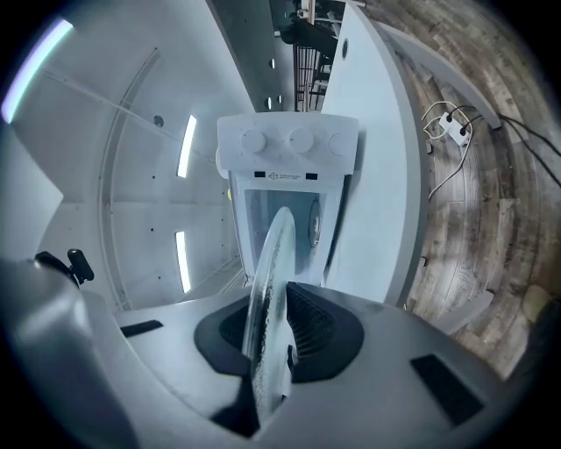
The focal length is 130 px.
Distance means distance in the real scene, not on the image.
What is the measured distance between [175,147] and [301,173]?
332.2 centimetres

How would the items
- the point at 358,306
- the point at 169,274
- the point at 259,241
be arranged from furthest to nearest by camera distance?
the point at 169,274 → the point at 259,241 → the point at 358,306

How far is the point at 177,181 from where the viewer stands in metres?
2.48

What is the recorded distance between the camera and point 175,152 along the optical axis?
218.2 centimetres

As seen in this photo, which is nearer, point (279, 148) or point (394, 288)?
point (394, 288)

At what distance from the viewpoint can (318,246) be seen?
0.31 m

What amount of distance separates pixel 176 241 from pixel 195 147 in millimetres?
2185

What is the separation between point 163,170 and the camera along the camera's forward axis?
2060 millimetres

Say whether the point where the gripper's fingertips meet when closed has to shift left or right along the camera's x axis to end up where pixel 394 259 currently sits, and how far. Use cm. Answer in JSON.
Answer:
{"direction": "right", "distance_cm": 12.9}

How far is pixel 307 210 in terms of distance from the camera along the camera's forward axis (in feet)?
1.79

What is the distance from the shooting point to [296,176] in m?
0.25

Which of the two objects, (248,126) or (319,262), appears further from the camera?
(319,262)

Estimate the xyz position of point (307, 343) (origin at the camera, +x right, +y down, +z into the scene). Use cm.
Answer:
(1.8, 8.9, 7.5)

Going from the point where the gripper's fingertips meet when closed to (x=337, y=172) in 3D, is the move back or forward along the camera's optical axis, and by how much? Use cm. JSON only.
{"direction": "forward", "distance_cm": 9.7}

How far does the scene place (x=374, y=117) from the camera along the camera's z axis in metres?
0.14

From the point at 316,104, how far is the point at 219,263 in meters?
5.40

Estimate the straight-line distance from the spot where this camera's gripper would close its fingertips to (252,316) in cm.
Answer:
3.8

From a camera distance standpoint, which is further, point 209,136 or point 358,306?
point 209,136

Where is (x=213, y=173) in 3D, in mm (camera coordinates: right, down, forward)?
(-2087, -1465, 3620)

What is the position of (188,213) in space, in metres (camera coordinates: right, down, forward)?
(-2.359, -0.200, 2.937)

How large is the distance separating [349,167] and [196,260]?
13.259 feet

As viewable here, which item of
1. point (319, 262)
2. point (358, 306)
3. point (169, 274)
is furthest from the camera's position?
point (169, 274)

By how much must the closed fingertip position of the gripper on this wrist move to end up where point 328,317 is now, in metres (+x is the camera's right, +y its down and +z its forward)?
(0.032, 0.001, -0.045)

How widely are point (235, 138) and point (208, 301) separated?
0.23m

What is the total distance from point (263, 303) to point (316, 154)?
21.0 cm

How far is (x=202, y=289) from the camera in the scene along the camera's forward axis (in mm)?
3082

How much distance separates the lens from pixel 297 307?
0.09 meters
